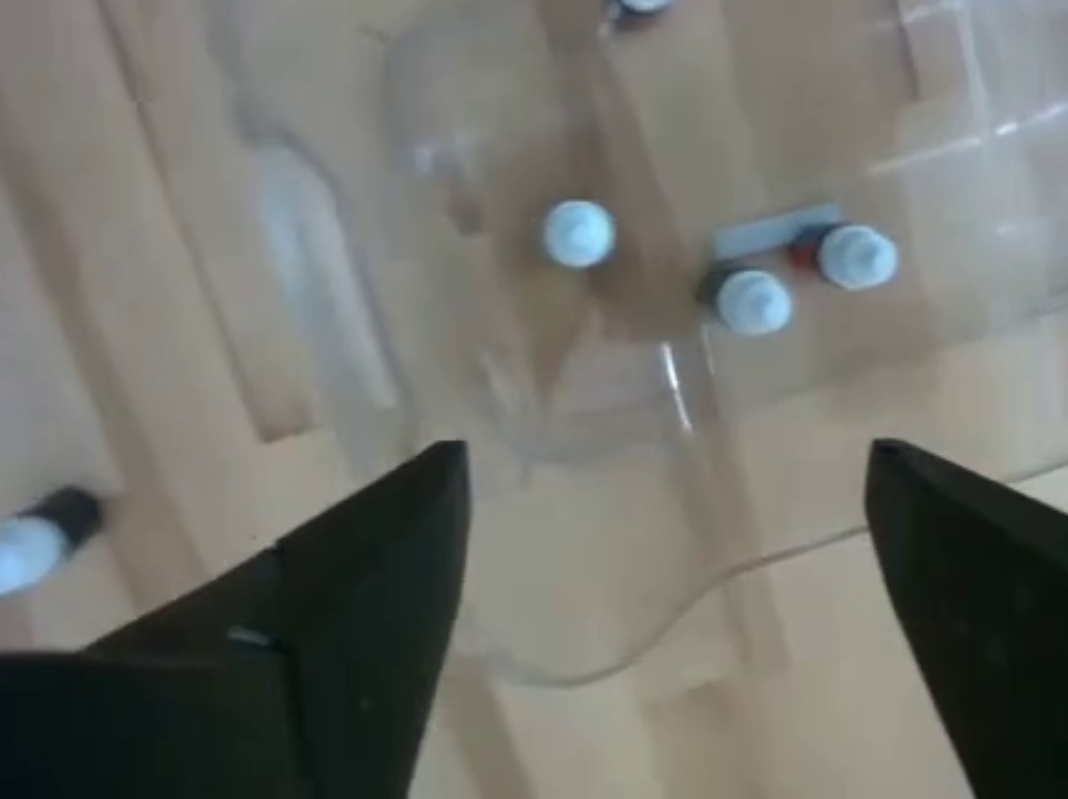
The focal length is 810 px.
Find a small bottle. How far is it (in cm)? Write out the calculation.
Location: (43, 536)
Opposite edges: (8, 520), (49, 571)
Apparent size = √((49 − 8)² + (571 − 520)²) = 65 px
Real size ≈ 1.8 cm
Distance = focal length × real size / apparent size = 810 × 1.8 / 65 = 22.4 cm
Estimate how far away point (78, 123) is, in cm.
23.4
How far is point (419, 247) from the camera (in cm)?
25.0
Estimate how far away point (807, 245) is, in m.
0.262
